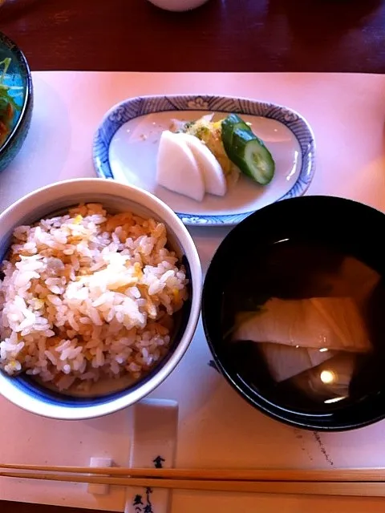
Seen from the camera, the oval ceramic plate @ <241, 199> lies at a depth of 0.560 m.
